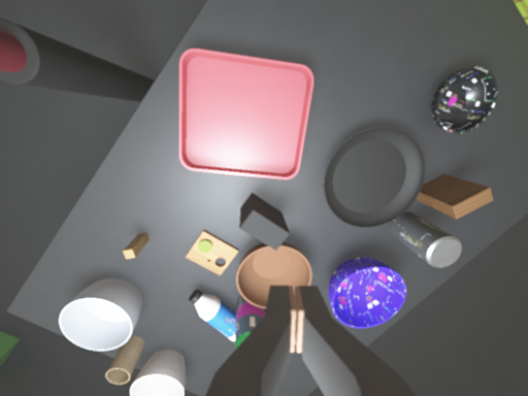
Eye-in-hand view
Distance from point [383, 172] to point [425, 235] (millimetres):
144 mm
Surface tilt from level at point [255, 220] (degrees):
1 degree
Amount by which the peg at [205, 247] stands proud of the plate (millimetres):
9 mm
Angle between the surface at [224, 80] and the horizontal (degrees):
0 degrees
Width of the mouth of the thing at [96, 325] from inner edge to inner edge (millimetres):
135 mm
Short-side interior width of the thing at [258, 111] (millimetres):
187 mm
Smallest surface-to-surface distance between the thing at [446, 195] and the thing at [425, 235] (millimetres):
30 mm
